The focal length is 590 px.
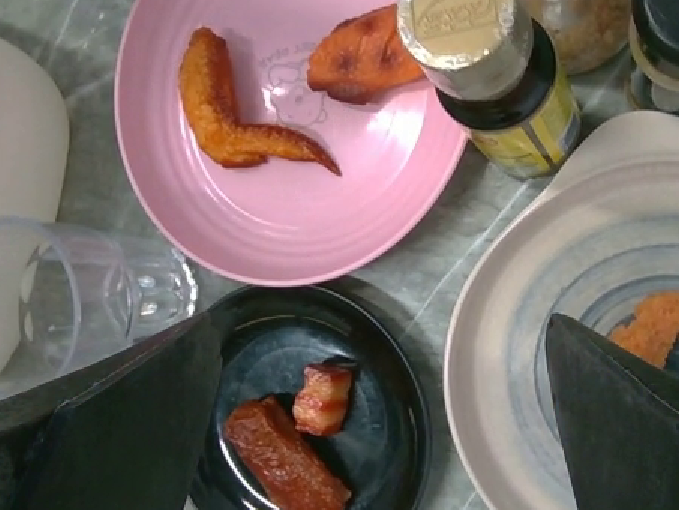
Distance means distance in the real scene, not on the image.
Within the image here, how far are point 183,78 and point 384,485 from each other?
23.2cm

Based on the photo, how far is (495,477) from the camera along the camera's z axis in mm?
259

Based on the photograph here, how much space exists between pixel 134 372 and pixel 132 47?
0.269m

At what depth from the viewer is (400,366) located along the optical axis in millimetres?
277

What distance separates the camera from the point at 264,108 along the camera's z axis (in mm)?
319

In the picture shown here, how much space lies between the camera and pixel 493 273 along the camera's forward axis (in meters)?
0.257

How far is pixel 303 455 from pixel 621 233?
18.5 cm

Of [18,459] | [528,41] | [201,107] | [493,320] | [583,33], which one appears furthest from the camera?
[201,107]

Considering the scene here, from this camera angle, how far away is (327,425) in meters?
0.289

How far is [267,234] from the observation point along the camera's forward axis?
0.317 metres

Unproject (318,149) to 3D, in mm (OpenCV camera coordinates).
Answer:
(-10, -54, 301)

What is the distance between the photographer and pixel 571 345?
0.121 m

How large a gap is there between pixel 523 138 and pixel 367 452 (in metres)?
0.183

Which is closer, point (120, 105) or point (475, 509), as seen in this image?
point (475, 509)

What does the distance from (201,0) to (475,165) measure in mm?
176

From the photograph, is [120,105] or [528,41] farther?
[120,105]

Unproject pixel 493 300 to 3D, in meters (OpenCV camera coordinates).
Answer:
(0.070, 0.021, 0.261)

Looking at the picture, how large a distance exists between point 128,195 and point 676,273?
0.986 feet

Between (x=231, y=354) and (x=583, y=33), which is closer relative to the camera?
(x=583, y=33)

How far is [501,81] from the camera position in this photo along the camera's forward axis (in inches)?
5.58

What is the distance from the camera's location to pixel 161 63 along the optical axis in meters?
0.334

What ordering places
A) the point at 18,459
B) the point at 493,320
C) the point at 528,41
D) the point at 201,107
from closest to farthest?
the point at 18,459
the point at 528,41
the point at 493,320
the point at 201,107

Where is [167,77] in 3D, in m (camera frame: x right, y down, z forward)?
(-0.094, -0.098, 0.336)
